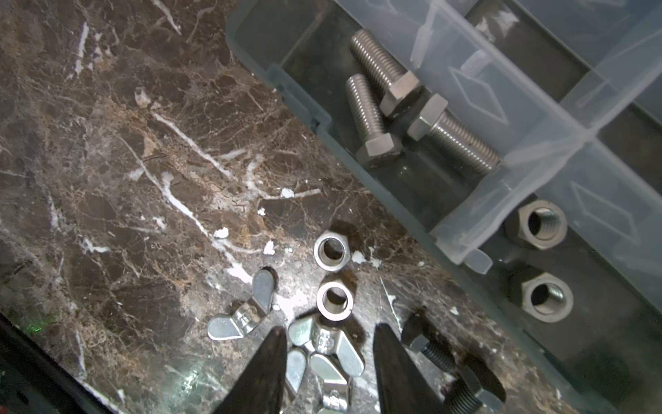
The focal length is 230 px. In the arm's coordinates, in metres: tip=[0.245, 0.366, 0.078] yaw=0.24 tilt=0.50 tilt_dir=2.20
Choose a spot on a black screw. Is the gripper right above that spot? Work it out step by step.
Black screw: at (417, 339)
Going straight down, the gripper lands at: (345, 290)
Error right in the image ~ 0.042 m
Error up in the image ~ -0.023 m
Image right, in the arm's axes = (cos(yaw), sin(yaw)) = (cos(0.24), sin(0.24)) = (0.971, 0.238)
Image up, in the arm's axes = (-sin(yaw), cos(yaw)) = (-0.238, 0.971)
Move = error right * image right + error up * image up = 0.042 * (0.971, 0.238) + (-0.023) * (-0.238, 0.971) = (0.046, -0.012) m
New position = tip + move = (0.245, 0.366) + (0.046, -0.012) = (0.291, 0.354) m
Distance to move = sqrt(0.046**2 + (-0.012)**2) = 0.048 m
Lined up (within 0.02 m)? 0.048 >= 0.02, so no
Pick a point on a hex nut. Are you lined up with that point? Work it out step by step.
Hex nut: at (536, 226)
Going straight down, the gripper lands at: (345, 290)
Error right in the image ~ 0.107 m
Error up in the image ~ 0.039 m
Image right, in the arm's axes = (cos(yaw), sin(yaw)) = (cos(0.24), sin(0.24)) = (0.971, 0.238)
Image up, in the arm's axes = (-sin(yaw), cos(yaw)) = (-0.238, 0.971)
Move = error right * image right + error up * image up = 0.107 * (0.971, 0.238) + 0.039 * (-0.238, 0.971) = (0.095, 0.063) m
New position = tip + move = (0.245, 0.366) + (0.095, 0.063) = (0.340, 0.429) m
Distance to move = sqrt(0.095**2 + 0.063**2) = 0.114 m
Lined up (within 0.02 m)? 0.114 >= 0.02, so no
